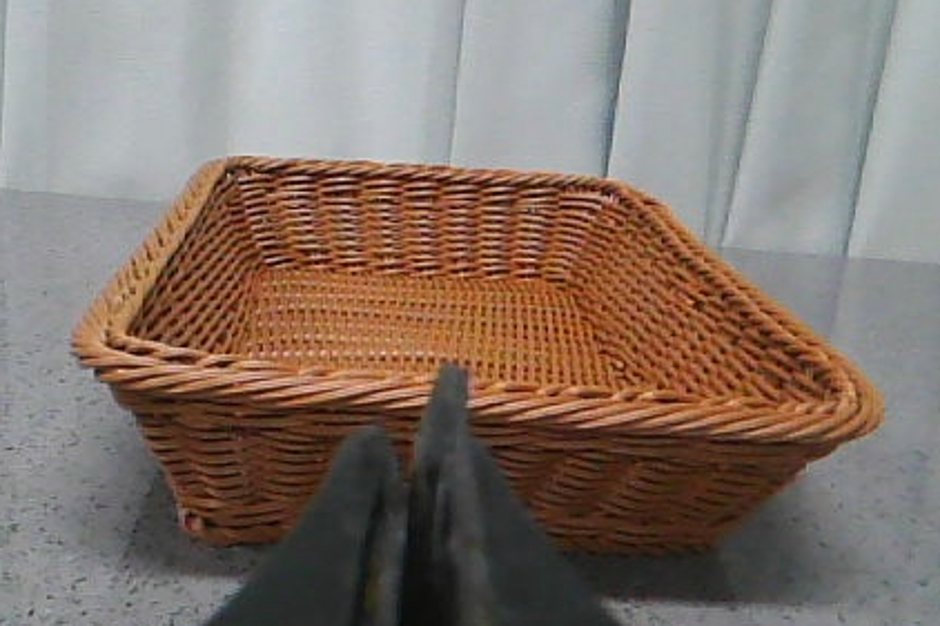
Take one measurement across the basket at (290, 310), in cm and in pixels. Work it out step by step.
Real span ~ 23.9 cm
Edge pixels: (74, 347), (849, 364)
Apparent span = sqrt((849 - 74)**2 + (364 - 347)**2) = 775 px
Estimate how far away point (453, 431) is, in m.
0.113
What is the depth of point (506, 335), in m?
0.524
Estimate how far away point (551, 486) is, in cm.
32.3
